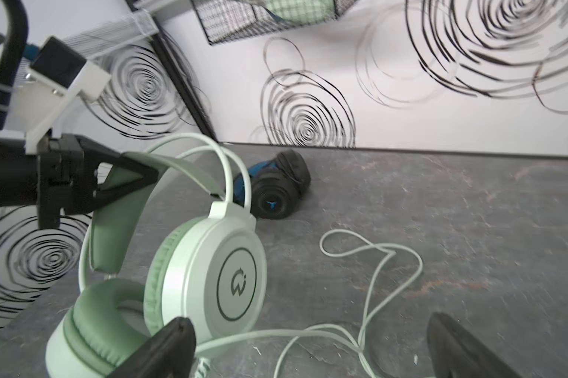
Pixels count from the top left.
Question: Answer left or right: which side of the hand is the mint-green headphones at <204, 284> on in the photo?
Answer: left

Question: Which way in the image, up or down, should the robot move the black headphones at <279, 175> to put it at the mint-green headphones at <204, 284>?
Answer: down

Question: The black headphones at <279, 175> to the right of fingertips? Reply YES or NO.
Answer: NO

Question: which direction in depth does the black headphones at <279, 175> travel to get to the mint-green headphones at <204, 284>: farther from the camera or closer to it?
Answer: closer

